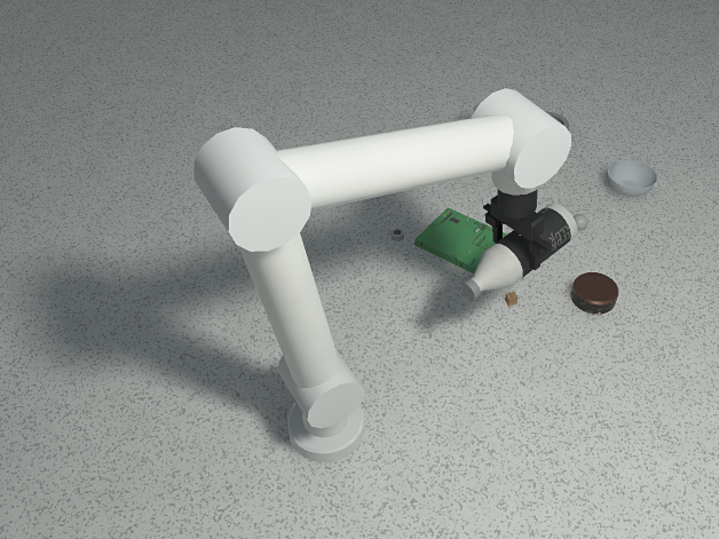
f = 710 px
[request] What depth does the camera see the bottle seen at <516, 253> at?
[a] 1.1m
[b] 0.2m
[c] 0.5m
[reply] [a] 1.1m
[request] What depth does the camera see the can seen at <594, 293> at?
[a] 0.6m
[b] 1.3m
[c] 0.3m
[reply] [b] 1.3m
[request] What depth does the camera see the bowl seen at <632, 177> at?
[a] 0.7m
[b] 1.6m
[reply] [b] 1.6m
